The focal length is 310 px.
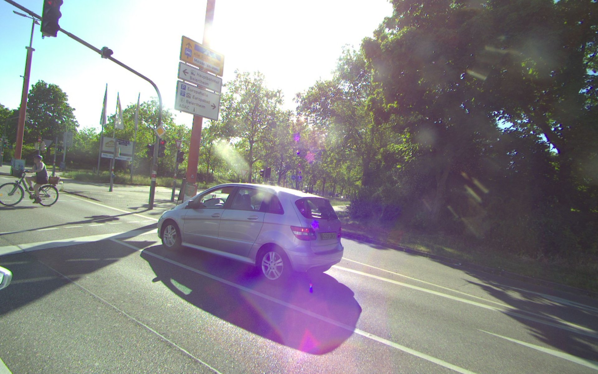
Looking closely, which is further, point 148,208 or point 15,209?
point 148,208

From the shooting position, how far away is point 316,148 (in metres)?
31.4

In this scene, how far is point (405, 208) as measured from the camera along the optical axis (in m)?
16.2

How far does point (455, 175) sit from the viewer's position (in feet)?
53.7

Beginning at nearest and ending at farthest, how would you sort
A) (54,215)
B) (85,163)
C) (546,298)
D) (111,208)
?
(546,298) < (54,215) < (111,208) < (85,163)

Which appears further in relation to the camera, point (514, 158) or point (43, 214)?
point (514, 158)

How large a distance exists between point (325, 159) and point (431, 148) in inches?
672

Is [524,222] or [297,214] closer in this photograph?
[297,214]

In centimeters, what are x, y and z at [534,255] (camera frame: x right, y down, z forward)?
(823, 202, 1079)

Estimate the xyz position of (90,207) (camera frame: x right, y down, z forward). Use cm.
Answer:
(-843, 45, 1233)

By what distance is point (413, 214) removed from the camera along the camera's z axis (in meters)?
15.4

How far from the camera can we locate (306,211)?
16.7ft

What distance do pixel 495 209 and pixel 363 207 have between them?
662cm

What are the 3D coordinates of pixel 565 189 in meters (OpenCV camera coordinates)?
(11.82, -0.28, 13.71)

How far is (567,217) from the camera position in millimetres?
12293

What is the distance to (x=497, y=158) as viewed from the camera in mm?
14914

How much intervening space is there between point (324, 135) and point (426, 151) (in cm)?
2139

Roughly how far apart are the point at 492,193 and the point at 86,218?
16.2 m

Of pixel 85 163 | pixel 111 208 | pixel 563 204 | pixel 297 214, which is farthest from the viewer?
pixel 85 163

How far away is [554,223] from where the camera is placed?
10.8m

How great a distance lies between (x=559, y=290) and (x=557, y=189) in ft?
24.4

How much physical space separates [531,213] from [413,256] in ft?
18.7

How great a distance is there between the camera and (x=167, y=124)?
40.7 metres
